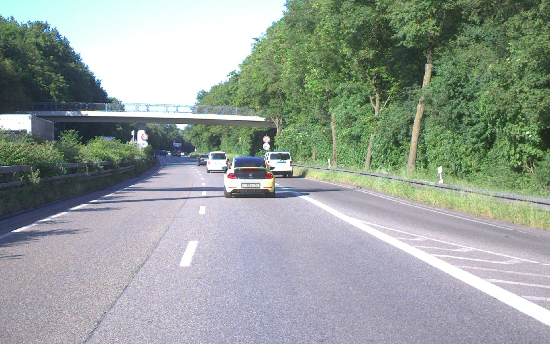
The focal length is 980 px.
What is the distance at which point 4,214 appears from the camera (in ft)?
74.1

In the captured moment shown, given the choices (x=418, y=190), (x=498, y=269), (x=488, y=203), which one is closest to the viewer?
(x=498, y=269)

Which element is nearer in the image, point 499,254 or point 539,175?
point 499,254

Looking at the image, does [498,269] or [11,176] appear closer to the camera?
[498,269]

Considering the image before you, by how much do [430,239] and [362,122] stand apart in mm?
45107

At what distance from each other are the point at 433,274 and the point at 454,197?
59.6ft

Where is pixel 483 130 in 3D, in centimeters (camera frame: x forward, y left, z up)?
(3608, -774, 141)

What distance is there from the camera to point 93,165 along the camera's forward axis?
43148 mm

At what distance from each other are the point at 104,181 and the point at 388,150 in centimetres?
1901

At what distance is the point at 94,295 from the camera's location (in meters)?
10.5

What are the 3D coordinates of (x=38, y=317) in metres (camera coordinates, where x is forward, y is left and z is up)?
(9.08, 2.17, -1.37)

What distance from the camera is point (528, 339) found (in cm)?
817

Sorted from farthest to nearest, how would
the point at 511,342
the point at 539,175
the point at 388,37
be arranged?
1. the point at 388,37
2. the point at 539,175
3. the point at 511,342

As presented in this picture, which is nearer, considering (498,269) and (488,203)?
(498,269)

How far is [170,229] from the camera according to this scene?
19668mm

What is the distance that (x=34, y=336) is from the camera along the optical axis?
8152 mm

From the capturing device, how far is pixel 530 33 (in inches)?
1305

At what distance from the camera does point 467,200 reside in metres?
29.0

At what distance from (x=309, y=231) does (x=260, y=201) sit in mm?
11838

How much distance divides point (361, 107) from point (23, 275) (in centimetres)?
5125

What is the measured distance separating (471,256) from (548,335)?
7.01m

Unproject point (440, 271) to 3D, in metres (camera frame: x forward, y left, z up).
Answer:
(13.02, -2.22, -1.35)

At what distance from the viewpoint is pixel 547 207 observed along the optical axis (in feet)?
78.4
